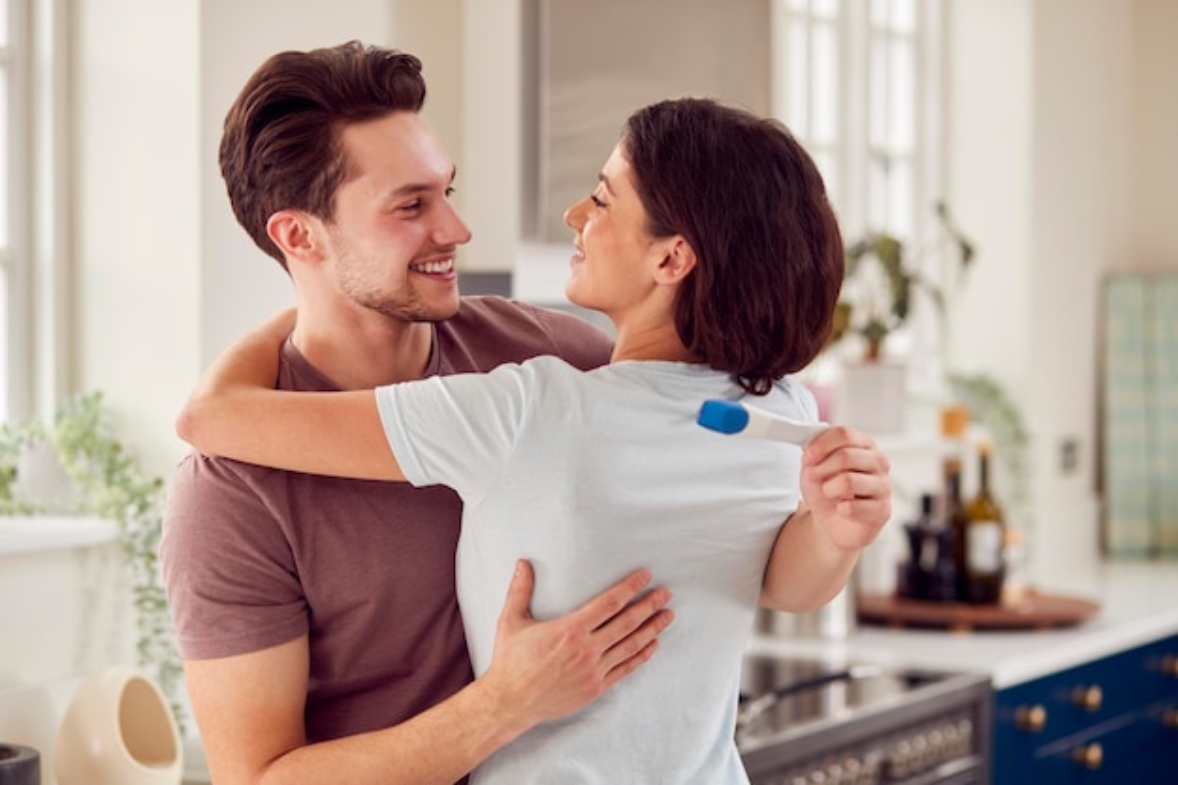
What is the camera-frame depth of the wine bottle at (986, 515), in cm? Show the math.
Edges: (984, 445), (984, 604)
True span across the line of sight ≈ 34.9 cm
Span in pixels = 604 - 445 = 159 px
Focal length ≈ 1900 px
Distance from the camera = focal length · true span / span in pixels = 1900 · 34.9 / 159 = 417.0 cm
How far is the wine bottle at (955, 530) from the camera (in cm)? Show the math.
Edges: (955, 459), (955, 601)
True span across the line of sight ≈ 31.1 cm
Span in pixels = 601 - 459 = 142 px
Distance from the camera = focal length · true span / span in pixels = 1900 · 31.1 / 142 = 416.1 cm
